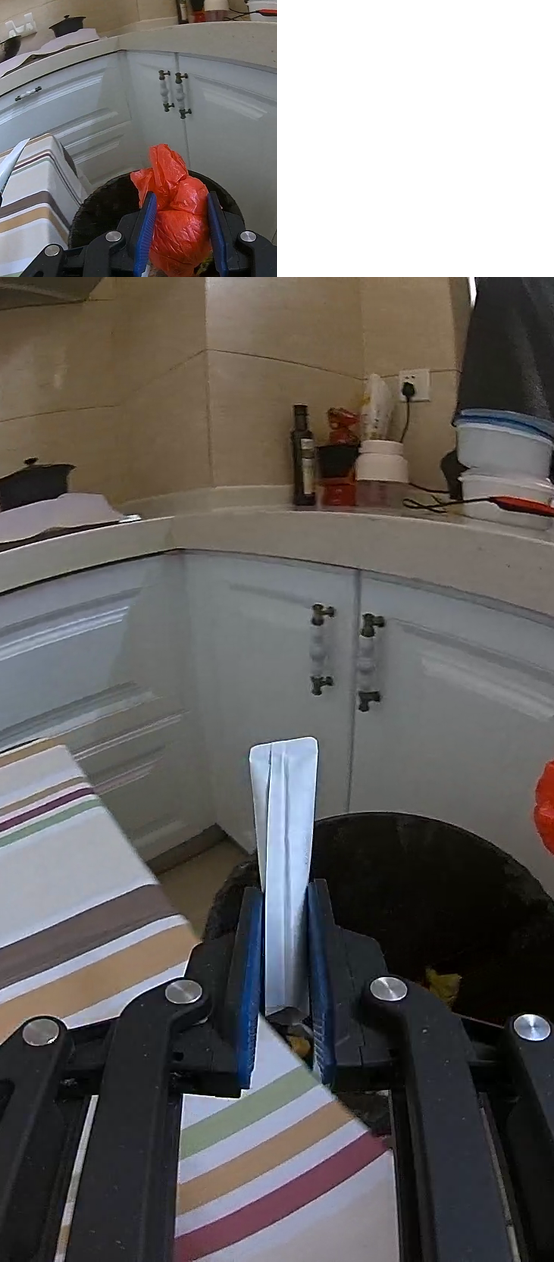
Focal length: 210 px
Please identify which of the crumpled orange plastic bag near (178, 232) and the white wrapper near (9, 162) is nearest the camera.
the crumpled orange plastic bag
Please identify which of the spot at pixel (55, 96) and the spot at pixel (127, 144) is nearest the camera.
the spot at pixel (55, 96)
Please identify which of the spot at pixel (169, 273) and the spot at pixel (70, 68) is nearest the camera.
the spot at pixel (169, 273)
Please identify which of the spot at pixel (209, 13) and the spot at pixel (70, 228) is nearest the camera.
the spot at pixel (70, 228)
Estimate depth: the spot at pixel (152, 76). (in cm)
64.1 centimetres
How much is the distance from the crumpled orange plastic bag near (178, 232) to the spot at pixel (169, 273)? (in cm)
2.9 centimetres
